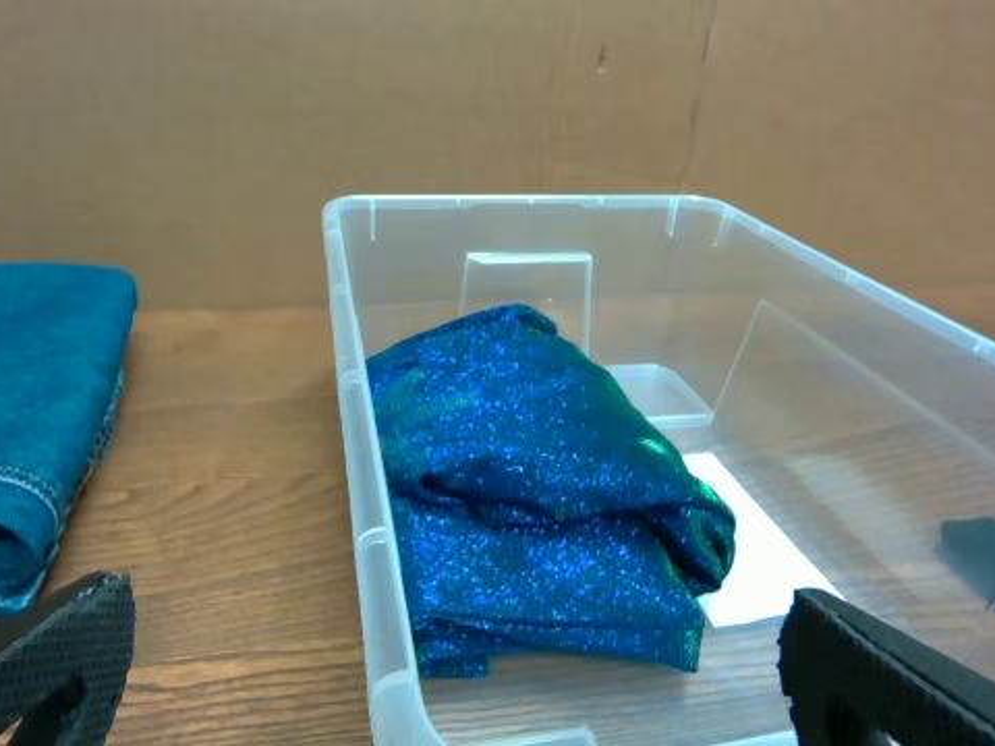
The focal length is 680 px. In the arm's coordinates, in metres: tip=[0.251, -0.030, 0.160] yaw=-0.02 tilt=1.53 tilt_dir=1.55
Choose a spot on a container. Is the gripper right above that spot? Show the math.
Container: pixel (873, 425)
Going straight down, the gripper lands: below the image
Gap right in the image ≈ 0.224 m
Gap up in the image ≈ 0.224 m
Image right, in the arm's axes = (cos(yaw), sin(yaw)) = (cos(-0.02), sin(-0.02)) = (1.000, -0.020)
Image up, in the arm's axes = (-sin(yaw), cos(yaw)) = (0.020, 1.000)
Move = gap right * image right + gap up * image up = 0.224 * (1.000, -0.020) + 0.224 * (0.020, 1.000) = (0.228, 0.220) m
Goal = tip + move = (0.251, -0.030) + (0.228, 0.220) = (0.479, 0.190) m
Distance to move = sqrt(0.228^2 + 0.220^2) = 0.317 m
Lined up (within 0.02 m)? 0.317 >= 0.02, so no
